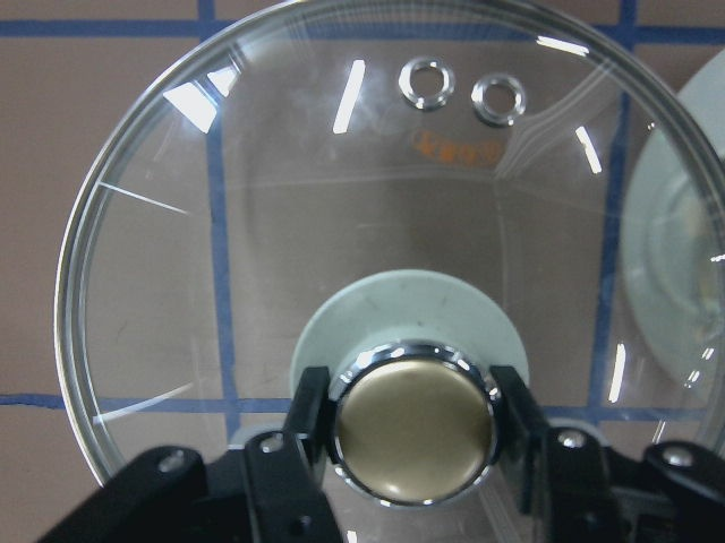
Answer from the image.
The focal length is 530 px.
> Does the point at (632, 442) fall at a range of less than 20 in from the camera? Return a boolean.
True
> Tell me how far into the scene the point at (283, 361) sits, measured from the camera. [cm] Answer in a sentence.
The distance between the lens and the point at (283, 361) is 34 cm.
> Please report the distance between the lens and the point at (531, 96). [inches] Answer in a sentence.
The distance between the lens and the point at (531, 96) is 12 in.
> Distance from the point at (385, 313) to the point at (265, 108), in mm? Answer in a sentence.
The Euclidean distance from the point at (265, 108) to the point at (385, 313) measures 196 mm.
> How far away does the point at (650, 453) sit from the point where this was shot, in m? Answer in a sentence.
Along the camera's viewing axis, the point at (650, 453) is 0.10 m out.
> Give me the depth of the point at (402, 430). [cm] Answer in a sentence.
The point at (402, 430) has a depth from the camera of 13 cm.
